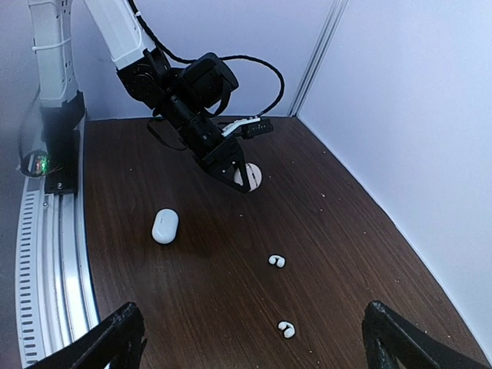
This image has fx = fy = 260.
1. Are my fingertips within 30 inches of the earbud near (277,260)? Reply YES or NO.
YES
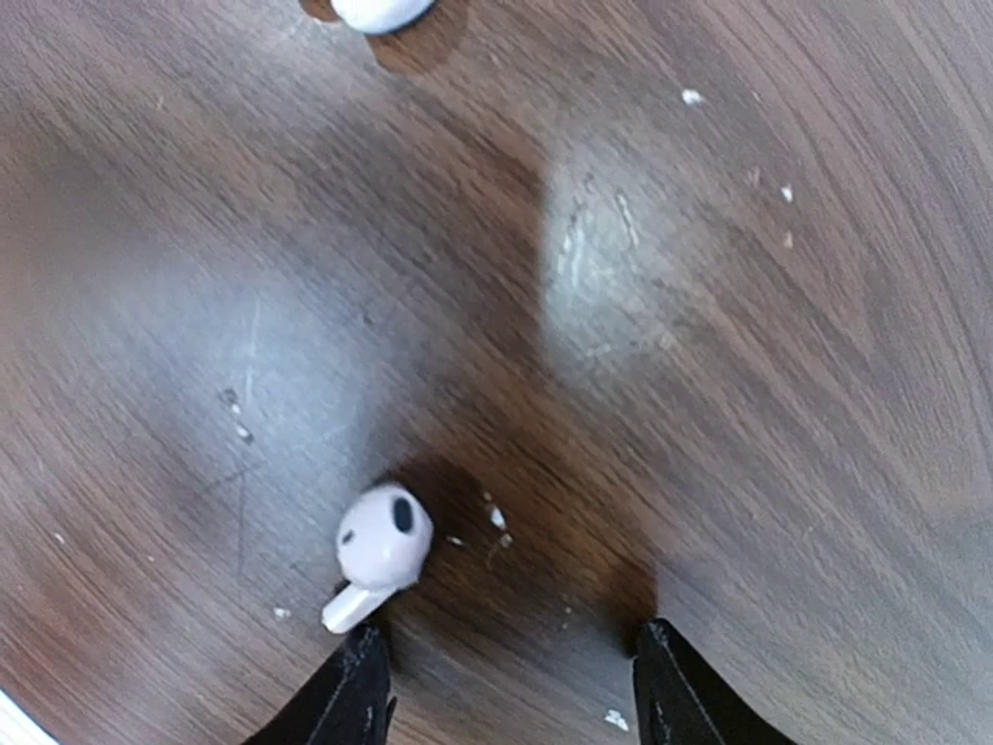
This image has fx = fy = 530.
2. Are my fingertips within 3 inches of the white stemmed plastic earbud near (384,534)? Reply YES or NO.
YES
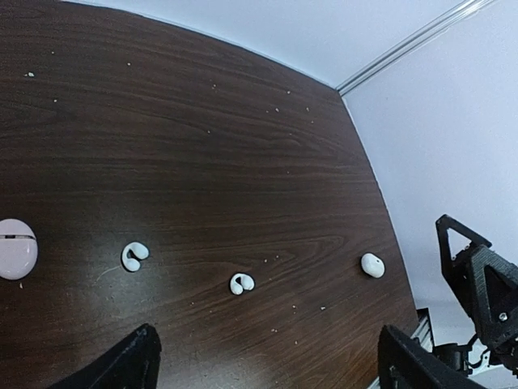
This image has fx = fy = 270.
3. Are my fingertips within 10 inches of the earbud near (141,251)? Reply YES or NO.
YES
